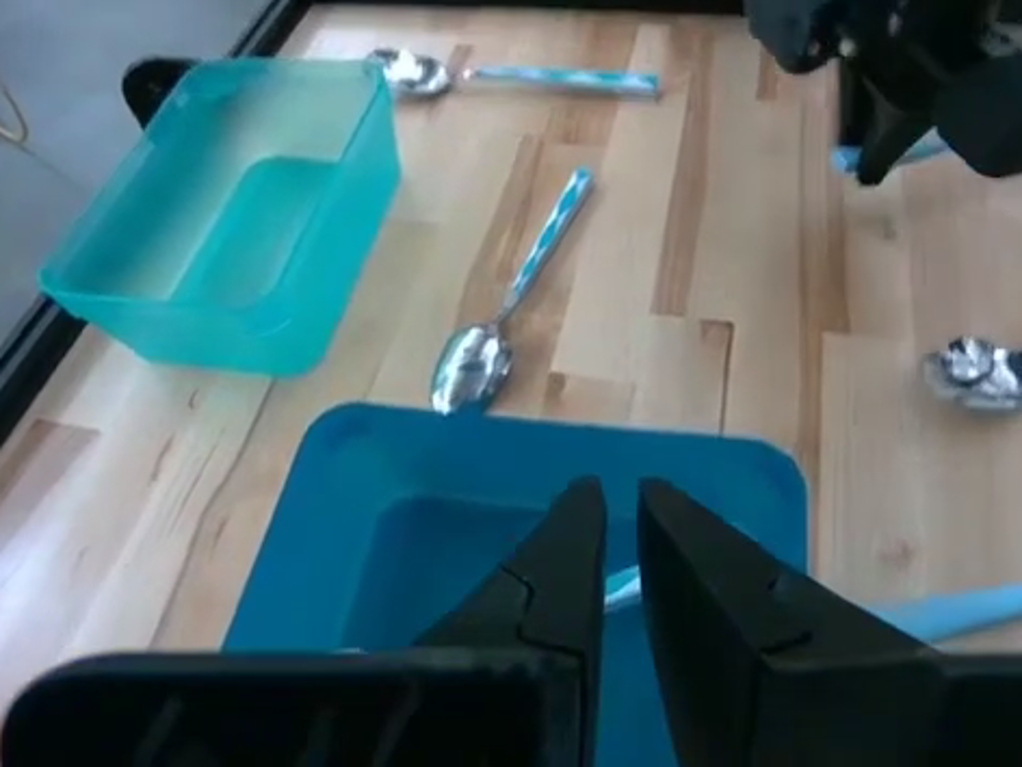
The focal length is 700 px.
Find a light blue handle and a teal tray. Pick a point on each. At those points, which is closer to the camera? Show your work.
Light blue handle: at (624, 83), depth ≈ 46.4 cm
Teal tray: at (206, 261), depth ≈ 41.5 cm
Depths: 41.5 < 46.4
Answer: teal tray
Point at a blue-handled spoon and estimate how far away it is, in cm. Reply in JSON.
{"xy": [975, 369], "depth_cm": 31.5}
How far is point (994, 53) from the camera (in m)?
0.255
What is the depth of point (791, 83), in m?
0.458
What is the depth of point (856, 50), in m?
0.301
